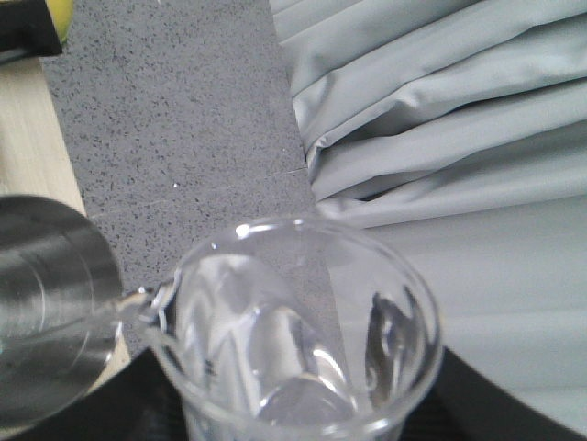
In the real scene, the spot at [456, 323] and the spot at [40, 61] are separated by 45.7 cm, point to point.
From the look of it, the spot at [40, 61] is 25.8 cm from the camera.
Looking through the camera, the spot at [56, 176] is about 23.5 cm away.
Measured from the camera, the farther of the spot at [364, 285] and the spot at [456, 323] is the spot at [456, 323].
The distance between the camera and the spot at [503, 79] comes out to 41.5 cm.
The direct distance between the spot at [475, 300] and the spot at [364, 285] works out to 43.3 cm.
